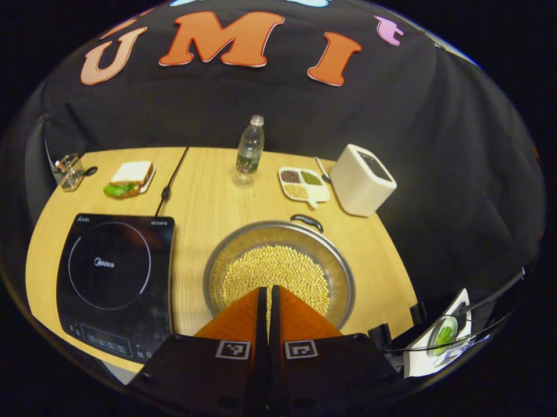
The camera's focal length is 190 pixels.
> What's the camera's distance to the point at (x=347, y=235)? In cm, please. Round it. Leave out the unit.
46
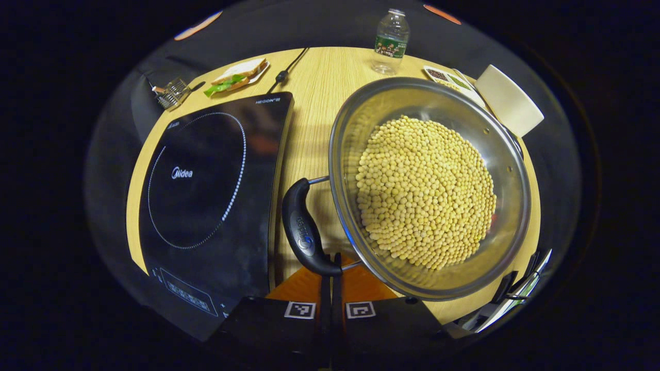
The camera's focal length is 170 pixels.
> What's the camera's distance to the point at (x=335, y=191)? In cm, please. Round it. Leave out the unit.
10
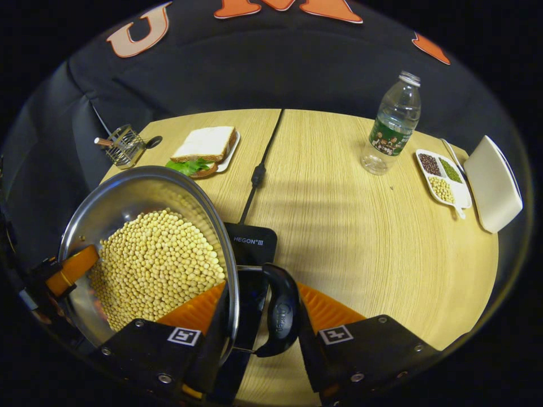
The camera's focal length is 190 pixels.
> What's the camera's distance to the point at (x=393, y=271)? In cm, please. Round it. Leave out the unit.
19
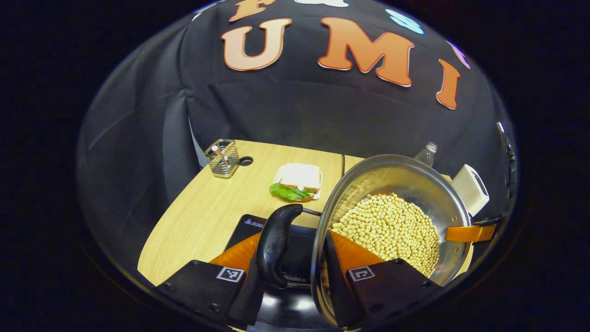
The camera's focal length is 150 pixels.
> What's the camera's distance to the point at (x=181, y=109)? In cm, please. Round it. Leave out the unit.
52
